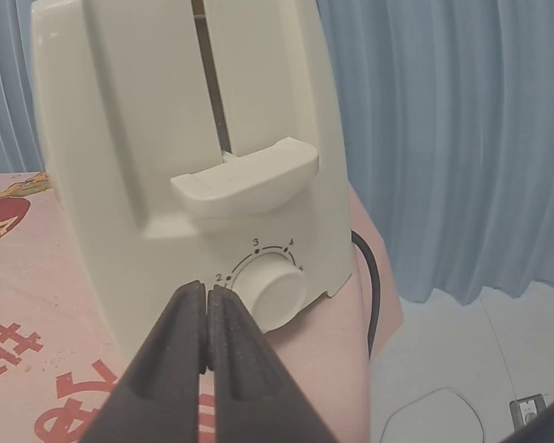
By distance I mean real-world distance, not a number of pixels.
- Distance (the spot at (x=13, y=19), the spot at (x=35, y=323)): 129.5 cm
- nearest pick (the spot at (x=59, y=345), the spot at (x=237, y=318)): the spot at (x=237, y=318)
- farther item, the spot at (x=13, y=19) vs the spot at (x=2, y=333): the spot at (x=13, y=19)
